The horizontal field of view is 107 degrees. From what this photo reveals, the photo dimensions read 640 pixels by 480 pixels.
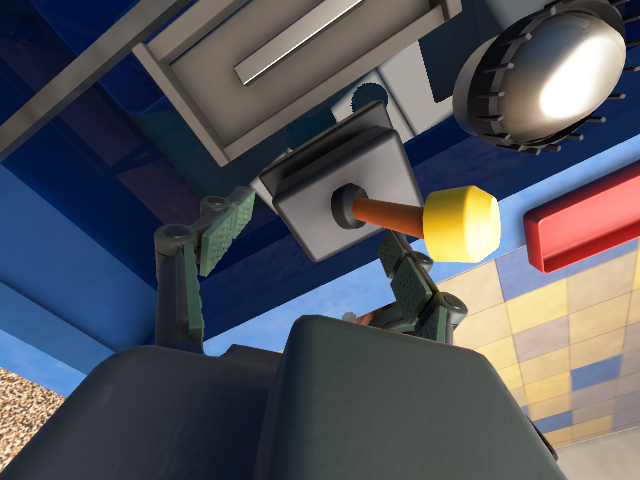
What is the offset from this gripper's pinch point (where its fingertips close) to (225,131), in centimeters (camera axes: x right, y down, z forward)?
(-10.9, -11.9, 10.2)

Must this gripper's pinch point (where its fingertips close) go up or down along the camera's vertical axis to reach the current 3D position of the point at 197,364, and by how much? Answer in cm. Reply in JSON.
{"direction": "down", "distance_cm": 2.9}

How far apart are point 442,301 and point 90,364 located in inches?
26.70

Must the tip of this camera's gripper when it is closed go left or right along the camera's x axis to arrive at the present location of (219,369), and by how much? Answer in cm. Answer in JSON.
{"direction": "left", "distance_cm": 1.9}

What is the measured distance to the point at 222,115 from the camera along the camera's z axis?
26.6cm

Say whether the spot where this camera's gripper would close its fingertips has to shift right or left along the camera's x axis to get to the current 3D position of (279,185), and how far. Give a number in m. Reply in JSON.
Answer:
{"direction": "left", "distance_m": 0.039}

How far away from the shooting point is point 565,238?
1.212 feet

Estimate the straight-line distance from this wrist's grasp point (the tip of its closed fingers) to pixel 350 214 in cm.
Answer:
3.3

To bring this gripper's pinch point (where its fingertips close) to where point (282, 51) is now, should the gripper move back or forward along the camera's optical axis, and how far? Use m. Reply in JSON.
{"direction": "forward", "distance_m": 0.055}

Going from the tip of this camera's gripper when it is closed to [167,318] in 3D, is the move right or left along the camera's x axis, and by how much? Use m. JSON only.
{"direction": "left", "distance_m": 0.048}

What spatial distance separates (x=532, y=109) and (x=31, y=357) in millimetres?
806

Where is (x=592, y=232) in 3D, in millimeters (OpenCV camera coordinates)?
(423, -12, 367)

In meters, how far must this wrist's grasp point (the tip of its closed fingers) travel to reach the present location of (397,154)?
0.088

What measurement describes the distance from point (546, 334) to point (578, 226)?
7.305ft

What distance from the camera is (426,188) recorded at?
48.4cm

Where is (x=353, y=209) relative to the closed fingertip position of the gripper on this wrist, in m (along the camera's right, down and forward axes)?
(0.027, -0.018, 0.015)

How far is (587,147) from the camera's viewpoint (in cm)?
33.1

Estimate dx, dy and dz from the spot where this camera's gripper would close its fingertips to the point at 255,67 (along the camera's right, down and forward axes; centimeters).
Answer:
(-6.3, -16.3, 6.0)

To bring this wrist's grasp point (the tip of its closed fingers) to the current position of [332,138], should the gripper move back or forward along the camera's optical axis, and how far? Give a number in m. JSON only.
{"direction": "forward", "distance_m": 0.061}

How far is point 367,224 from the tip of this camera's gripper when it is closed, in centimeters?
6.2
